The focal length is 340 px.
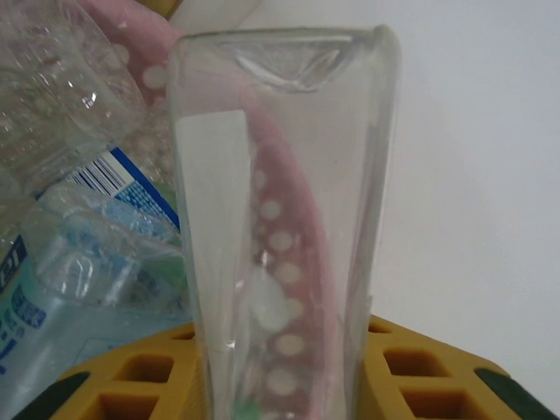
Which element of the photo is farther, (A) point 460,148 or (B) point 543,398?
(B) point 543,398

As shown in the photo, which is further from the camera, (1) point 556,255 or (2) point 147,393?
(1) point 556,255

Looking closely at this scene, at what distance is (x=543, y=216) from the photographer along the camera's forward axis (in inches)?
12.74

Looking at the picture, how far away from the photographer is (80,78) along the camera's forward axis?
12.4 centimetres

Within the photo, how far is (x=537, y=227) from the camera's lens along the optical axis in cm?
33.2

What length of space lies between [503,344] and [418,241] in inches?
7.26

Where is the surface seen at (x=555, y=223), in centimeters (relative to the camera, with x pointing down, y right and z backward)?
(1.5, 26.6, -32.2)

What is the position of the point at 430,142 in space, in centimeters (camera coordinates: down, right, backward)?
(-6.6, 15.4, -34.1)

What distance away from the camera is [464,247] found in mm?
388

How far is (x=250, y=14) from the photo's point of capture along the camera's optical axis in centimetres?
36.4

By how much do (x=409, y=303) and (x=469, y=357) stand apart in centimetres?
45.8

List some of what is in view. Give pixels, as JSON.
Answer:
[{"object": "flattened clear bottle", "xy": [280, 220]}]

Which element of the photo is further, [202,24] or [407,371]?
[202,24]

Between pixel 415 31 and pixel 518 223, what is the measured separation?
0.702ft

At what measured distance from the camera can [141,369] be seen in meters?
0.072

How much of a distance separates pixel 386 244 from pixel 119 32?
38.5 cm

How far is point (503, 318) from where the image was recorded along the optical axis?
41.6 centimetres

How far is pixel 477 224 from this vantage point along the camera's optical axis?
1.195 ft
